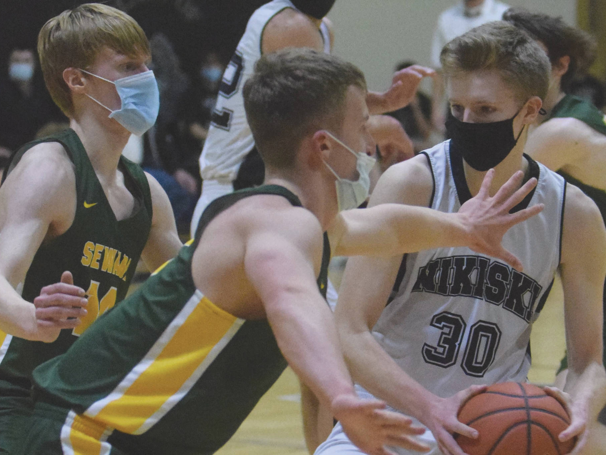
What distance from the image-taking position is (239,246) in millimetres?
4042

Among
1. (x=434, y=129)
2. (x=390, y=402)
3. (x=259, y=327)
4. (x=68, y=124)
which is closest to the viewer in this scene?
(x=259, y=327)

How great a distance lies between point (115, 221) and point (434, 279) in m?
1.07

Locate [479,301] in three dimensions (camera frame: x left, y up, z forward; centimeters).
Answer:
(-57, -24, 585)

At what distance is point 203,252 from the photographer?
13.9 ft

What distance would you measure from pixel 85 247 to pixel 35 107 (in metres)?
15.0

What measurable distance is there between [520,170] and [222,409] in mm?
1893

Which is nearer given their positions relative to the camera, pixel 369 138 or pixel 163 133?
pixel 369 138

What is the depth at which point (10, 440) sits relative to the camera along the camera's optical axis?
17.9 ft

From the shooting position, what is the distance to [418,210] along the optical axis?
5248mm

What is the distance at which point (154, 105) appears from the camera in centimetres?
649

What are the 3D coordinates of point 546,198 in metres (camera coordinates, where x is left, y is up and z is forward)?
(-0.79, 0.09, 5.88)

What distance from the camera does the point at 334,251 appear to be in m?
5.10

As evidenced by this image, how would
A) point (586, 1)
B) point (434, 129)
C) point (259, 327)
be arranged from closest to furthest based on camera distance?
point (259, 327) < point (434, 129) < point (586, 1)

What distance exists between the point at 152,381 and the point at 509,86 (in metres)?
1.97

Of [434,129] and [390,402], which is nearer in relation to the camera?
[390,402]

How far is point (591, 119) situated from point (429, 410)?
3349 millimetres

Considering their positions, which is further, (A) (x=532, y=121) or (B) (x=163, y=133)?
(B) (x=163, y=133)

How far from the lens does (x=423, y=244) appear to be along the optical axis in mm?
5245

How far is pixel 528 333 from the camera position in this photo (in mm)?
6060

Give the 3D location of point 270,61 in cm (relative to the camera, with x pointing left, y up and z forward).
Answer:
(8, 41, 452)

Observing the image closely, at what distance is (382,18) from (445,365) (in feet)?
68.7

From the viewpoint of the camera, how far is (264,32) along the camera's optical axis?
9.48 meters
